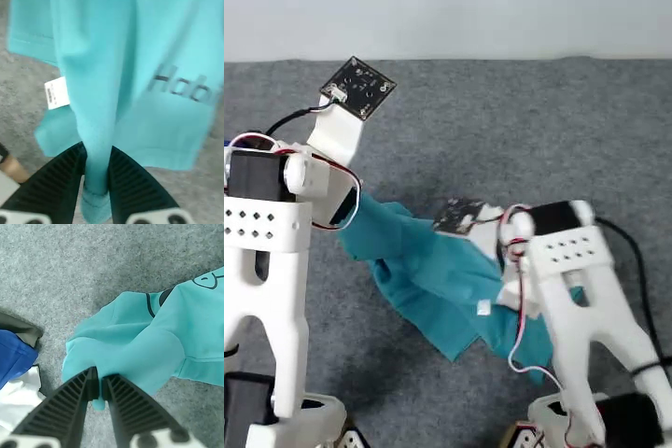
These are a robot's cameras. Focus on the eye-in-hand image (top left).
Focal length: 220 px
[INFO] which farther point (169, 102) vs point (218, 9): point (169, 102)
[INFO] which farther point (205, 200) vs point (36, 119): point (205, 200)
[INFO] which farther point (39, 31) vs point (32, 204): point (39, 31)
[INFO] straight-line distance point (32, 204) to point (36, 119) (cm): 11.9
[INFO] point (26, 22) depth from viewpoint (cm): 15.3
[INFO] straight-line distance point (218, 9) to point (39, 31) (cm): 11.9
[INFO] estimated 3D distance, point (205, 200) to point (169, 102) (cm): 13.1
